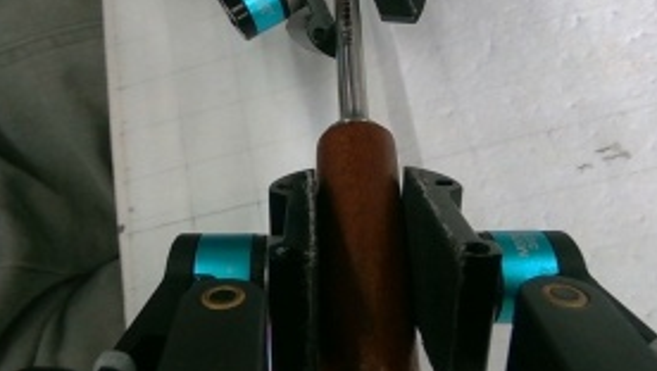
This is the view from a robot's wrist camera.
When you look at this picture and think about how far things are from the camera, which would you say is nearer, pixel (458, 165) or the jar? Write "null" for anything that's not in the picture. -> null
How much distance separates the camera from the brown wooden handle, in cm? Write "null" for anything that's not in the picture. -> 8.3 cm.
